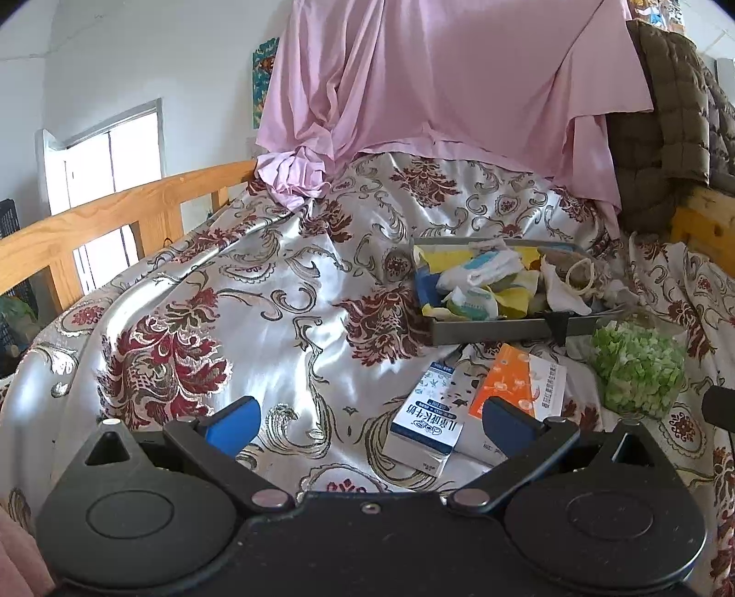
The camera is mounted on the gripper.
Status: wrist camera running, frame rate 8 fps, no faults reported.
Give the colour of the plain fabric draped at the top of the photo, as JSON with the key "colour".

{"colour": "pink"}

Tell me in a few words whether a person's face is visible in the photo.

No, none visible.

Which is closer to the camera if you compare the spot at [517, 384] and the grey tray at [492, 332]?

The spot at [517, 384].

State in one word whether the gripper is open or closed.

Open

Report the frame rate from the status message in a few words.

8 fps

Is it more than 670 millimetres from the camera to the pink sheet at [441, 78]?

Yes.

